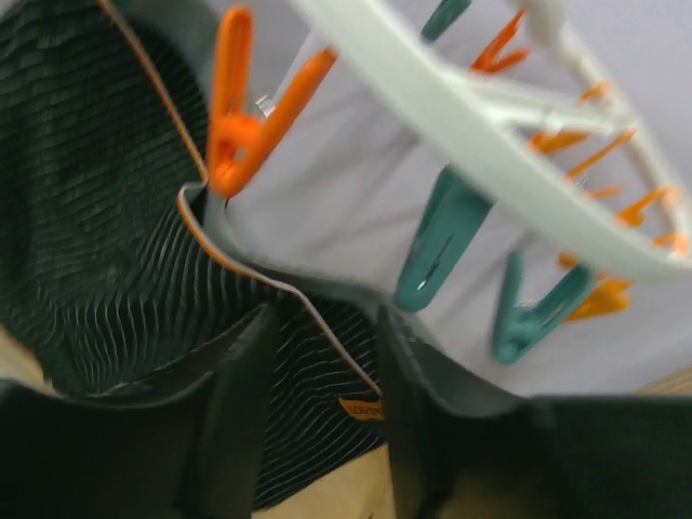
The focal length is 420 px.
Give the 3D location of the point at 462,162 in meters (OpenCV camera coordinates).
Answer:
(0.034, -0.029, 0.122)

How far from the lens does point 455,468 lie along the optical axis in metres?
0.054

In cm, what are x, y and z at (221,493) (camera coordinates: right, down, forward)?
(-2.4, 4.5, 8.2)

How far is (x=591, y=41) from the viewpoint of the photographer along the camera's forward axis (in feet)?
1.223

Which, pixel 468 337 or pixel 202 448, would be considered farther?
pixel 468 337

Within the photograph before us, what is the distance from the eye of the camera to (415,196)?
1.651 ft

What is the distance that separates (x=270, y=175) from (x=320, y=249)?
14.4cm

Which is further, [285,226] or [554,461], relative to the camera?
[285,226]

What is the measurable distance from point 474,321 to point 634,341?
15.3cm

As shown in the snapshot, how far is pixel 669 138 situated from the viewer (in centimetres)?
35.0

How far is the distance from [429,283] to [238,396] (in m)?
0.093

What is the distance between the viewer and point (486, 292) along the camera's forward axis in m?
0.468

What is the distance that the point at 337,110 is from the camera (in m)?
0.551

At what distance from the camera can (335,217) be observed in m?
0.584

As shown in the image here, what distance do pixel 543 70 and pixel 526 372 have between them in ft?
0.993

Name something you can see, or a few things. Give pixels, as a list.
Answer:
- striped underwear [97, 238]
- orange clothespin [244, 121]

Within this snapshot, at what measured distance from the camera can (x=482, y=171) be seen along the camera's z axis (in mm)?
122

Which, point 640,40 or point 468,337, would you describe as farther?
point 468,337
